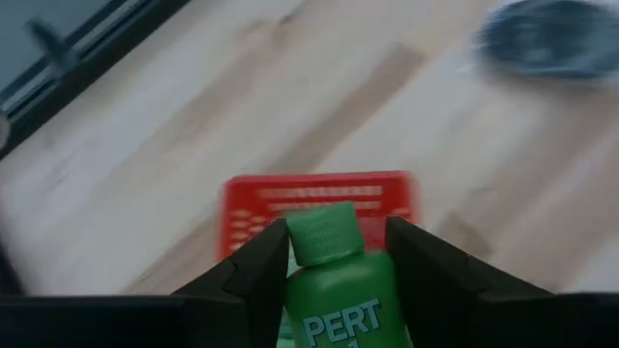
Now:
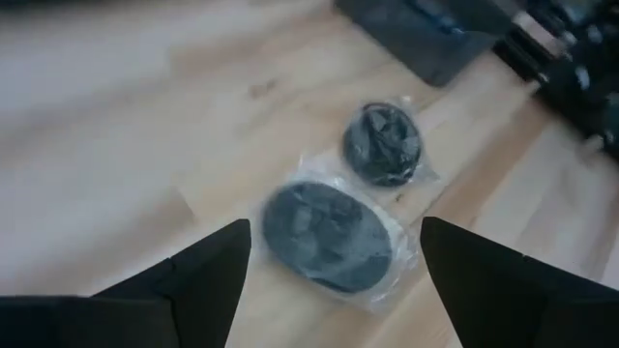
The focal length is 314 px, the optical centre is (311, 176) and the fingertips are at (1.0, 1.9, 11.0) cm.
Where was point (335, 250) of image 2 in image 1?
[574, 45]
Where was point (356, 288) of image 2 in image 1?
[605, 71]
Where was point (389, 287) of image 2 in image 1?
out of view
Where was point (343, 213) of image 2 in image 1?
[570, 14]
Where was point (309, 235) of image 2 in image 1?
[539, 40]
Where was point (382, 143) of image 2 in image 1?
out of view
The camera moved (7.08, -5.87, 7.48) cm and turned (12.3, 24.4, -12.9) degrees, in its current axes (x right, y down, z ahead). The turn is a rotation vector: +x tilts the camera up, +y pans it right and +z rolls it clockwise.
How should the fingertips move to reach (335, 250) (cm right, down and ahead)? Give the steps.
Match in image 1: (574, 45)
Lens distortion: small
Corrected for the turn = (574, 45) rotated by (-12.3, -24.4, 12.9) degrees = (403, 171)
Shift in y = 171 - 250 = -79 px
Pixels from centre = 171 - 176 = -5 px
Depth = (focal length * move down - pixels from centre * move ahead) / shift = (314 * (-5.87) - (-5) * 7.48) / (-79) = (-1843.18 - (-37.4)) / (-79) = -1805.78 / (-79) = 22.9 cm
Right of the camera = (x - centre x) * depth / focal length = (335 - 311) * 22.9 / 314 = 1.8 cm
Down from the camera = (y - centre y) * depth / focal length = (250 - 176) * 22.9 / 314 = 5.4 cm
From the fingertips = (right, down, depth) - fingertips = (1.8, 5.4, 22.9) - (1.0, 1.9, 11.0) = (0.8, 3.5, 11.9) cm
Between the fingers? no
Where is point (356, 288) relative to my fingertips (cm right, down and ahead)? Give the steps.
Match in image 1: (605, 71)
Lens distortion: small
Corrected for the turn = (605, 71) rotated by (-12.3, -24.4, 12.9) degrees = (419, 195)
Shift in y = 195 - 288 = -93 px
Pixels from centre = 195 - 176 = 19 px
Depth = (focal length * move down - pixels from centre * move ahead) / shift = (314 * (-5.87) - 19 * 7.48) / (-93) = (-1843.18 - 142.12) / (-93) = -1985.3 / (-93) = 21.3 cm
Right of the camera = (x - centre x) * depth / focal length = (356 - 311) * 21.3 / 314 = 3.1 cm
Down from the camera = (y - centre y) * depth / focal length = (288 - 176) * 21.3 / 314 = 7.6 cm
From the fingertips = (right, down, depth) - fingertips = (3.1, 7.6, 21.3) - (1.0, 1.9, 11.0) = (2.1, 5.7, 10.3) cm
Between the fingers? no
